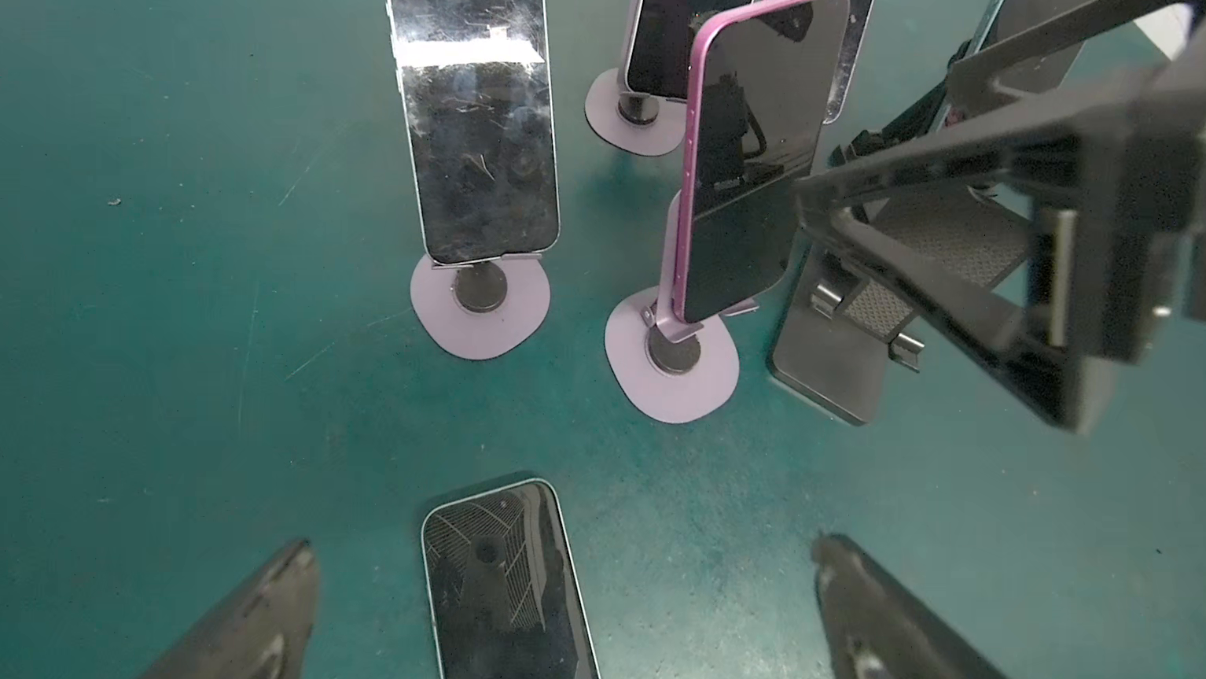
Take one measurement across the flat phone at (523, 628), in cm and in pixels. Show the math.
Physical size ≈ 7.2 cm
Edges: (436, 646), (584, 616)
Size in the image = √((584 - 436)² + (646 - 616)²) = 151 px
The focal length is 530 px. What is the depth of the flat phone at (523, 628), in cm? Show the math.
Depth = focal length × physical size / size in the image = 530 × 7.2 / 151 = 25.3 cm
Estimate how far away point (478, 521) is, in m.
0.273
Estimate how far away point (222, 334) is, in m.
0.303
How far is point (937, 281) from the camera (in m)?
0.129
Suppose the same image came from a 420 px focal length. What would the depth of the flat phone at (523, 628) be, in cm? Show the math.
Depth = focal length × physical size / size in the image = 420 × 7.2 / 151 = 20.0 cm
